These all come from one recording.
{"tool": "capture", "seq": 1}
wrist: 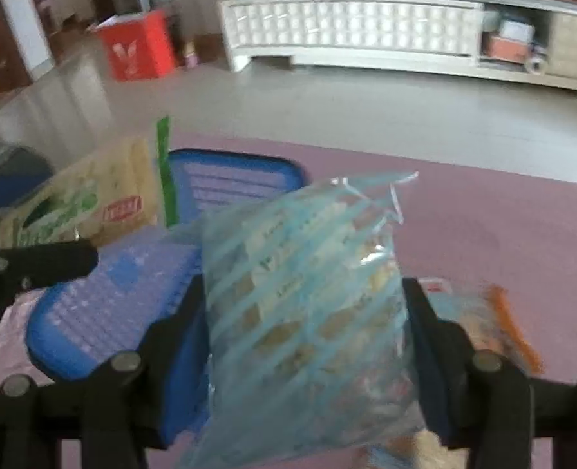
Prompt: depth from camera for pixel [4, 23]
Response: About 6.7 ft.

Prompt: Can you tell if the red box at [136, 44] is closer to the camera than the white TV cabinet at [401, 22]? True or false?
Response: False.

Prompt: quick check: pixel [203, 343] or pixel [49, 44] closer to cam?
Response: Pixel [203, 343].

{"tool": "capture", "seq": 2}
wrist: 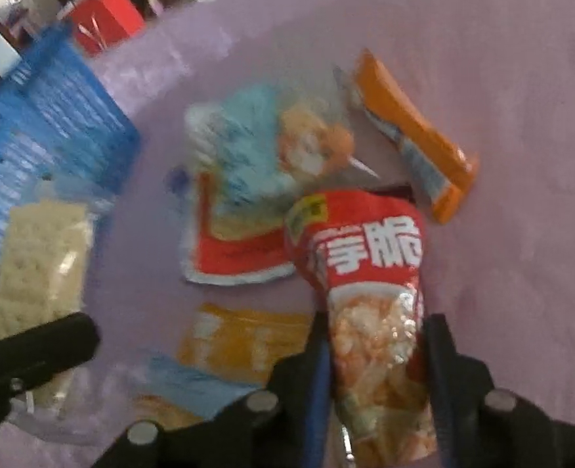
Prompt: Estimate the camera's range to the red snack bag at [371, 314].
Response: About 0.4 ft.

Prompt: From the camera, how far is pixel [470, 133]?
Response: About 0.6 ft.

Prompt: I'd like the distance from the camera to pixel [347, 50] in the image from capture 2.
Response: About 0.9 ft.

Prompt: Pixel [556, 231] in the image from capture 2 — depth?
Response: About 0.5 ft.

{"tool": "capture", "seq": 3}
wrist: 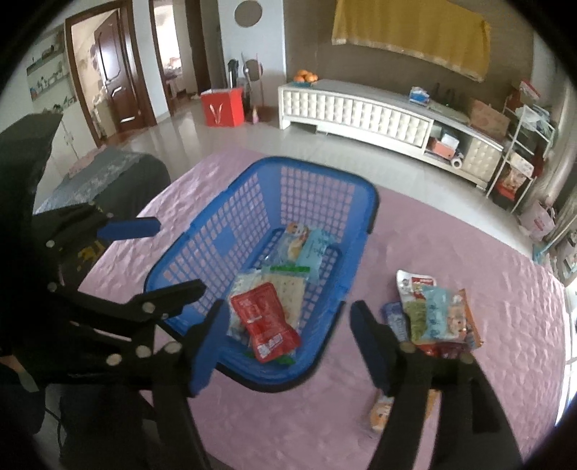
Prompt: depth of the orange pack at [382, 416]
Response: About 0.6 ft.

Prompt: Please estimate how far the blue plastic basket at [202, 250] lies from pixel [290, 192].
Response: About 0.5 ft.

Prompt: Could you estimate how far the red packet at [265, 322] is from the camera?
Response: About 0.8 ft.

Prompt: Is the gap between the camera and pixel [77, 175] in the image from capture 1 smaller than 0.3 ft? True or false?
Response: False.

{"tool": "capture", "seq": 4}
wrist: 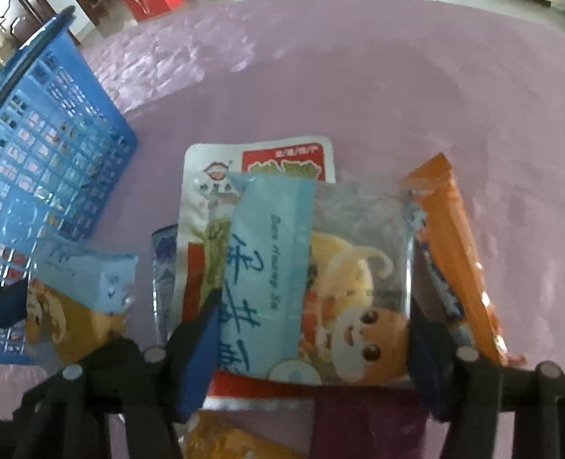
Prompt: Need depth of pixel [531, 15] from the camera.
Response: About 2.2 ft.

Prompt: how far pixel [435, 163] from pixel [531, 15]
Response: About 4.5 ft.

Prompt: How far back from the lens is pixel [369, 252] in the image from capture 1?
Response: About 0.3 ft.

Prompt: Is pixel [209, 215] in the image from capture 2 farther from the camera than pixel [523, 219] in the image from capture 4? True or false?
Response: True.

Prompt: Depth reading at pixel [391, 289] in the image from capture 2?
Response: About 0.4 ft.

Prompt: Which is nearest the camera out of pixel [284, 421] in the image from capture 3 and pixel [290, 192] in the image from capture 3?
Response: Pixel [284, 421] in the image from capture 3.

